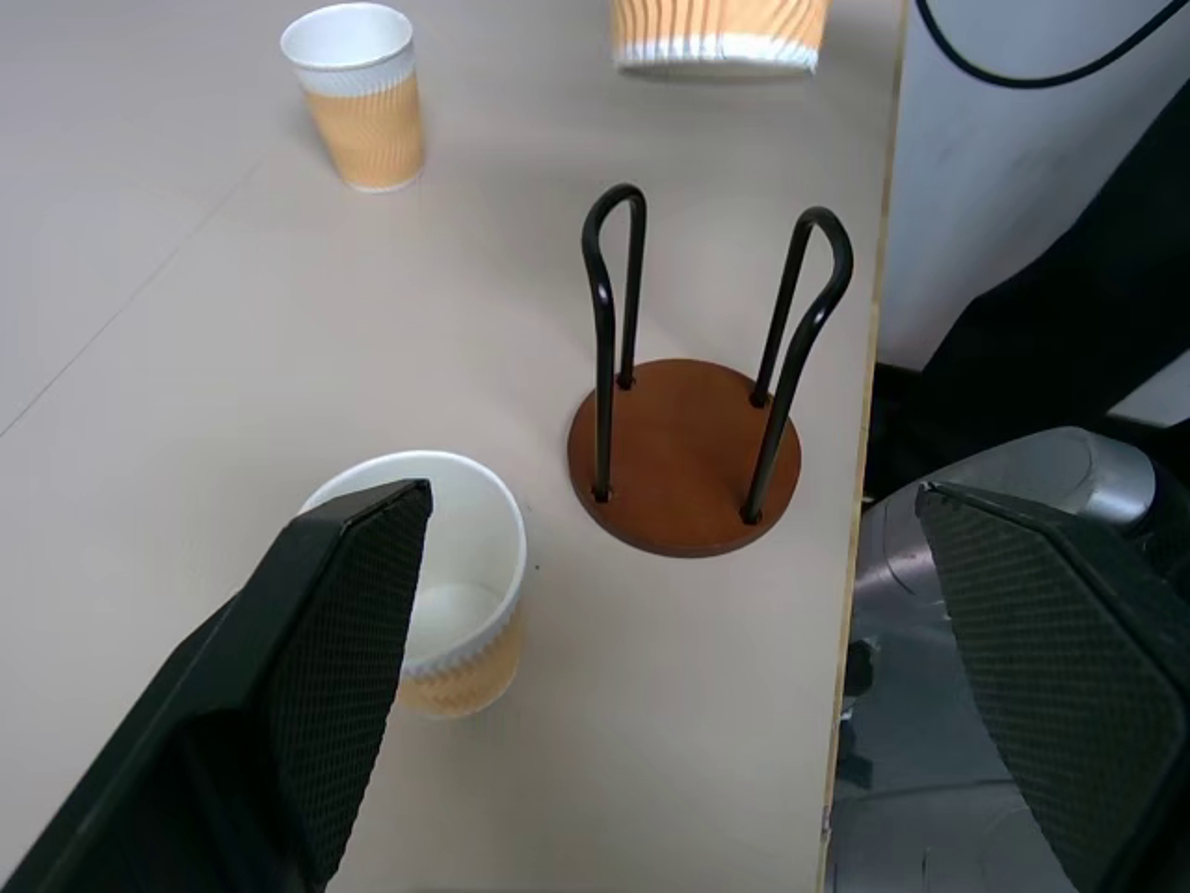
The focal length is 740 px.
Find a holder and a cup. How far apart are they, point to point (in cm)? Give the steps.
Holder: pixel (679, 493), depth: about 31.7 cm
Cup: pixel (348, 51), depth: about 42.1 cm
Offset across the image: about 30.8 cm
Depth offset = 42.1 - 31.7 = 10.4 cm
Distance = sqrt(offset across the image^2 + depth offset^2) = sqrt(30.8^2 + 10.4^2) = 32.5 cm
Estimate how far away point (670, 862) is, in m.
0.245
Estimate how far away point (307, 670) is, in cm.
6.6
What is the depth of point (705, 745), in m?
0.266
